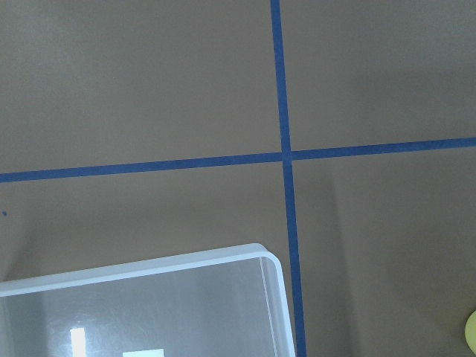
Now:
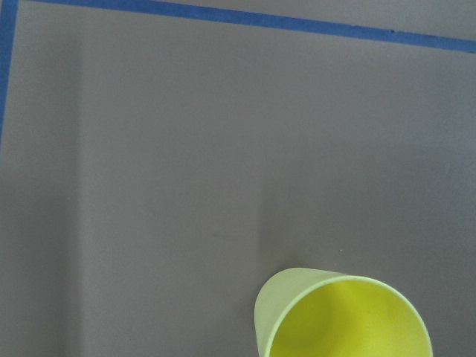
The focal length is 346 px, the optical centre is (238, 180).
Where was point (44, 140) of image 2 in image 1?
[323, 244]
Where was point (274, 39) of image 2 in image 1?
[454, 157]
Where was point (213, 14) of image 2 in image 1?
[412, 148]
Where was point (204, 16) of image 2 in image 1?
[406, 150]
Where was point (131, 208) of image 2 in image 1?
[380, 279]
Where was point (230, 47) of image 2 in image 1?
[426, 168]
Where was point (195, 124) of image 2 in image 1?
[411, 222]
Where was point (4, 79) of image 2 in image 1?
[294, 211]
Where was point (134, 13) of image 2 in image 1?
[363, 157]
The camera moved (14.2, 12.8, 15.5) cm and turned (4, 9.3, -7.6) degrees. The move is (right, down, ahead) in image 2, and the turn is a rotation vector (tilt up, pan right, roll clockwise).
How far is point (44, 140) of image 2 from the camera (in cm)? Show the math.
Same point in image 1: (323, 244)
Lens distortion: small
With the camera's turn undone = (323, 244) rotated by (-4, -9.3, 7.6) degrees = (256, 274)
Shift in x = 256 - 44 = 212 px
Pixels from centre = 256 - 238 = 18 px
Depth = (focal length * move right - pixels from centre * move ahead) / shift = (346 * 14.2 - 18 * 15.5) / 212 = (4913.2 - 279) / 212 = 4634.2 / 212 = 21.9 cm
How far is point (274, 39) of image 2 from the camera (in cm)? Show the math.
Same point in image 1: (454, 157)
Lens distortion: small
With the camera's turn undone = (454, 157) rotated by (-4, -9.3, 7.6) degrees = (382, 205)
Shift in y = 205 - 39 = 166 px
Pixels from centre = 205 - 180 = 25 px
Depth = (focal length * move down - pixels from centre * move ahead) / shift = (346 * 12.8 - 25 * 15.5) / 166 = (4428.8 - 387.5) / 166 = 4041.3 / 166 = 24.3 cm
